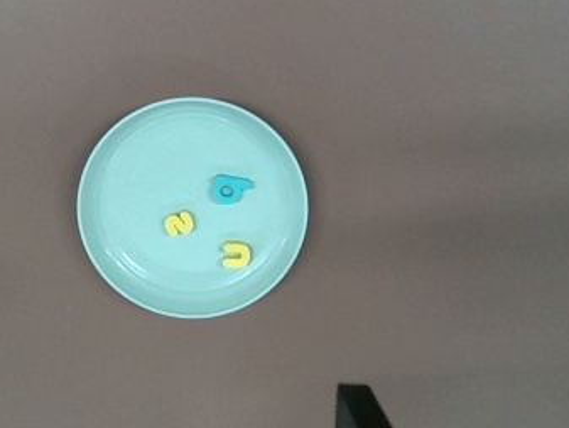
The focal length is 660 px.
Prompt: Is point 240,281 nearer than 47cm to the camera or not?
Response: no

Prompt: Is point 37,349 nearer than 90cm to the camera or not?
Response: yes

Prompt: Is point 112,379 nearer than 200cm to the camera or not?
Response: yes

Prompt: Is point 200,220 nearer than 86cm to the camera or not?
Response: yes

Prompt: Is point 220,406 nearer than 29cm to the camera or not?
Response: no

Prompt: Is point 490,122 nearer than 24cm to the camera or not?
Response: no

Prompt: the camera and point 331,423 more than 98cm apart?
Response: no

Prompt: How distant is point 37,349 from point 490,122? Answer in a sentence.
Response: Measured point to point, point 490,122 and point 37,349 are 46cm apart.

